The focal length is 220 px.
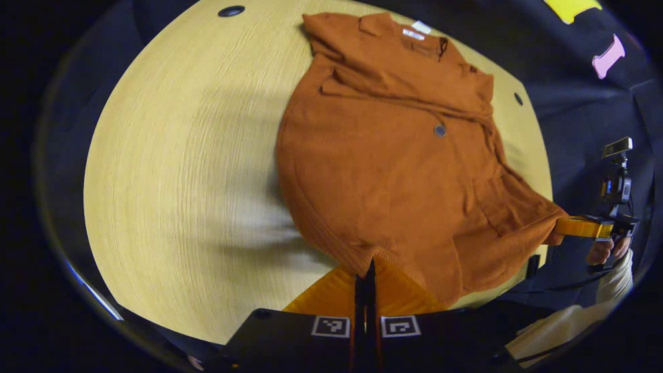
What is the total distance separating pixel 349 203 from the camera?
9.55 inches

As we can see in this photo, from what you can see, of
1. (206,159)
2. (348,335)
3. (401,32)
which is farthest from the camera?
(401,32)

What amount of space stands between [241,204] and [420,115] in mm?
286

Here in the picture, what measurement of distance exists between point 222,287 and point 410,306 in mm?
227

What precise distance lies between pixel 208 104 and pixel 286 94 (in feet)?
0.36

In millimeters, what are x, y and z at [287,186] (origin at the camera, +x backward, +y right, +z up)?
(-230, -48, 0)

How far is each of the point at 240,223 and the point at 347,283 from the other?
164 mm

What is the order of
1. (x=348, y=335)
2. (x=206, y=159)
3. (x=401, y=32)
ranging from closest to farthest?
(x=348, y=335)
(x=206, y=159)
(x=401, y=32)

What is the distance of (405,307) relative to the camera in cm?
7.9

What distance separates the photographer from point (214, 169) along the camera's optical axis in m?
0.23

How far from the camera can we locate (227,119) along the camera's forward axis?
9.25 inches

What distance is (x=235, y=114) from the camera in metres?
0.24

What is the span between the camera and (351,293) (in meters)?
0.10

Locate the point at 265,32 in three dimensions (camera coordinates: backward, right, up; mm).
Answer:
(-260, -130, 290)

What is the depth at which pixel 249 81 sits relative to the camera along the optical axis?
0.810ft

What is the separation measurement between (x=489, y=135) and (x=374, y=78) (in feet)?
0.85

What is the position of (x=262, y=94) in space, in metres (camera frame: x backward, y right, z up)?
(-0.249, -0.096, 0.135)

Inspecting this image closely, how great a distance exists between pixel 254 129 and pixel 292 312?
8.97 inches

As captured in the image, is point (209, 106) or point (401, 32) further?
point (401, 32)

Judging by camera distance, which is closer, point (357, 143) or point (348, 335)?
point (348, 335)

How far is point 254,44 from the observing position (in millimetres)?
254

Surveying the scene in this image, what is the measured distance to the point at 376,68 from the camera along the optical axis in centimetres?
25.2
